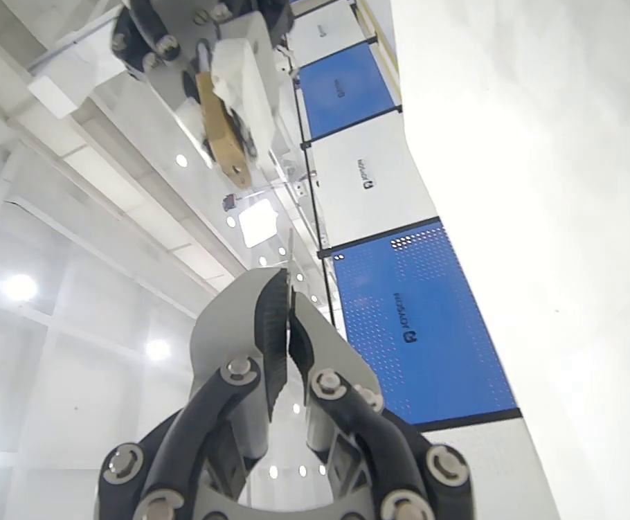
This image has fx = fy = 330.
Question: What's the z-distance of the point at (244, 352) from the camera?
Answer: Around 93 mm.

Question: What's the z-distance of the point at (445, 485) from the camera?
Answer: Around 66 mm.

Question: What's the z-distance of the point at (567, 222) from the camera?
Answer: Around 229 mm.

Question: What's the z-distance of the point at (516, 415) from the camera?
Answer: Around 1785 mm.

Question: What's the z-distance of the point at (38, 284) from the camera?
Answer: Around 2899 mm.

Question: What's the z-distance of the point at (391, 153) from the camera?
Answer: Around 3080 mm.

